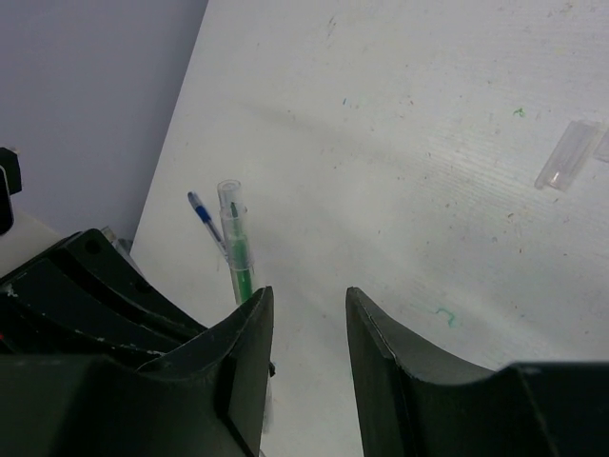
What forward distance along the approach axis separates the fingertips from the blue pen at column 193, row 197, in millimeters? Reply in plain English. Depth-wise, along the approach, the blue pen at column 193, row 197 lies in front of the fingers by 295 mm.
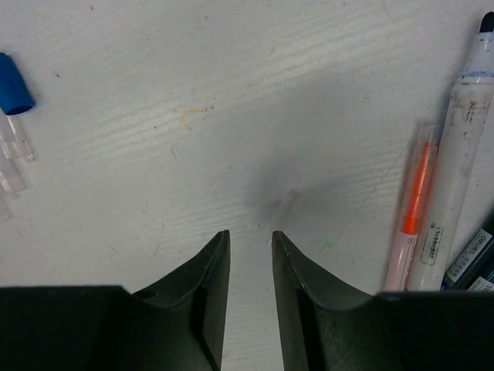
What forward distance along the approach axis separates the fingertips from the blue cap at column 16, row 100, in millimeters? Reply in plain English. Depth-wise, along the approach, the blue cap at column 16, row 100 lies in front of the fingers by 63 mm.
